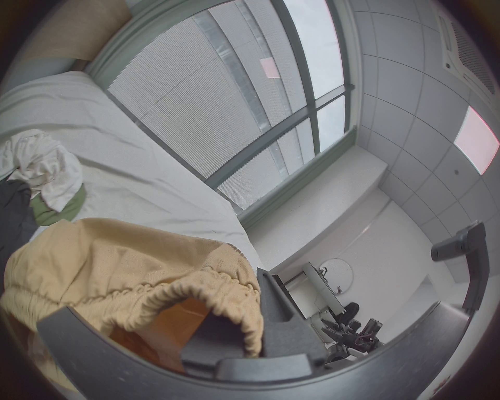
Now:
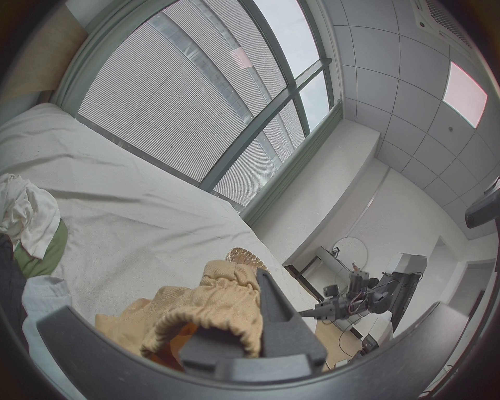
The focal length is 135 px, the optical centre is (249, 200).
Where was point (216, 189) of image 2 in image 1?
[219, 188]
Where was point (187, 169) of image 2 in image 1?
[197, 163]
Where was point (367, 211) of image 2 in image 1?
[361, 237]
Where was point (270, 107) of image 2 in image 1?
[289, 120]
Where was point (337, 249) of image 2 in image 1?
[324, 269]
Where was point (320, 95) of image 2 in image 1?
[337, 118]
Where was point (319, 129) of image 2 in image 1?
[330, 150]
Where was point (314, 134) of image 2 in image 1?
[324, 154]
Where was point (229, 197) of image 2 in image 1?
[230, 198]
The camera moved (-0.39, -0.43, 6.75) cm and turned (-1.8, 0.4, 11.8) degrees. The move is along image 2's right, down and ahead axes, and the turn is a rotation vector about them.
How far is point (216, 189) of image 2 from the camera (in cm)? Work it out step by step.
Same point in image 1: (219, 188)
Lens distortion: small
With the camera's turn undone = (219, 188) rotated by (1.8, -0.4, -11.8) degrees = (216, 190)
Disparity in y = 190 - 189 = 1 px, too small to triangulate
Depth ≈ 152.6 cm
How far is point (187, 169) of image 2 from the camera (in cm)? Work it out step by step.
Same point in image 1: (197, 163)
Lens distortion: small
With the camera's turn undone = (197, 163) rotated by (1.8, -0.4, -11.8) degrees = (189, 170)
Disparity in x = 189 - 187 = 2 px, too small to triangulate
Depth ≈ 127.2 cm
